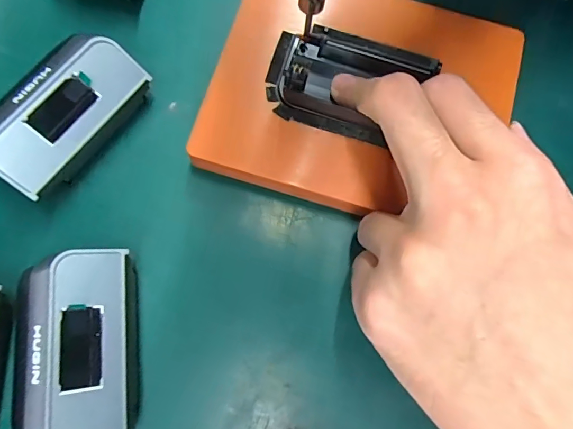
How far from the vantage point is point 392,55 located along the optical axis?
198 mm

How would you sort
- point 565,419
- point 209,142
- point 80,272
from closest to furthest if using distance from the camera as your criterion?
point 565,419 → point 80,272 → point 209,142

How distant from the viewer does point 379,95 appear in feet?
0.482

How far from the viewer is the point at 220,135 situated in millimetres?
184

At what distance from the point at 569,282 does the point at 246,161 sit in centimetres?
12.4

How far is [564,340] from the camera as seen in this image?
12.1 centimetres

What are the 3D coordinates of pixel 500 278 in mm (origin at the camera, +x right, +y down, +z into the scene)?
(63, 19, 124)

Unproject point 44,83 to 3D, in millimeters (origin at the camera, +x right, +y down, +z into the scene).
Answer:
(-103, -55, 172)

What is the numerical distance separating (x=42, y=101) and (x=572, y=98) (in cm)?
25.9

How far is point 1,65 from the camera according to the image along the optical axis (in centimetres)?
20.1

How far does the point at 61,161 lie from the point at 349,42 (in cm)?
14.3

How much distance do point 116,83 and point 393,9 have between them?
0.458 ft

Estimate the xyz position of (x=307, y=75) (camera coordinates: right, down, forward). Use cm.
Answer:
(1.0, -6.6, 19.5)

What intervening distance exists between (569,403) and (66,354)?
16.5 centimetres

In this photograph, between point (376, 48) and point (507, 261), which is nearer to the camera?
point (507, 261)

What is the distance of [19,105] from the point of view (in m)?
0.169

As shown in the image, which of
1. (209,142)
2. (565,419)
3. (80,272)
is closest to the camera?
(565,419)

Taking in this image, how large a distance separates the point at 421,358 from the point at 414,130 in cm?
7.4

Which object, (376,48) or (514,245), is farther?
(376,48)

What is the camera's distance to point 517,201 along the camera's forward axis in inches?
5.04

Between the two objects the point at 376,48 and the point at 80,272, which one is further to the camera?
the point at 376,48

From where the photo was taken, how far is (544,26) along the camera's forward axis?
9.29 inches

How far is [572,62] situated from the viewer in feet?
0.754
